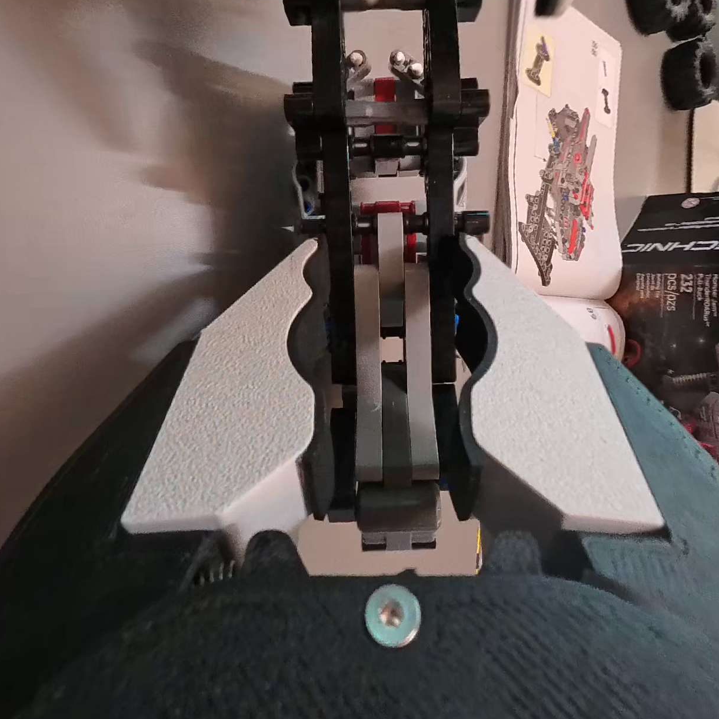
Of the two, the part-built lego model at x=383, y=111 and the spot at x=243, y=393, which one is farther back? the part-built lego model at x=383, y=111
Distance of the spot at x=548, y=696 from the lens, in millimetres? around 49 mm
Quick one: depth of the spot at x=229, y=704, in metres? around 0.05 m
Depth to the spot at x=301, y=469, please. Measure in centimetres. around 7 cm
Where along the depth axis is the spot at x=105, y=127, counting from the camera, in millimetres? around 156 mm
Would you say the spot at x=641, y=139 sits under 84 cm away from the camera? yes
